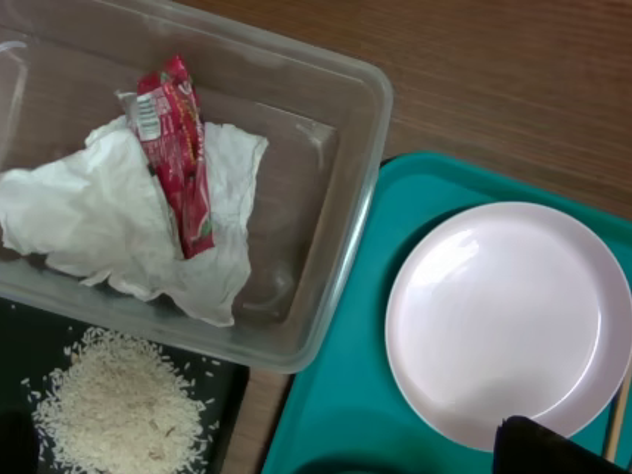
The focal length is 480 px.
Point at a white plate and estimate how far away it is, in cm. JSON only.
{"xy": [510, 317], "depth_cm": 37.1}
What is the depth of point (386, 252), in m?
0.370
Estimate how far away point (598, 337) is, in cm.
37.1
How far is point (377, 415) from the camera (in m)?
0.375
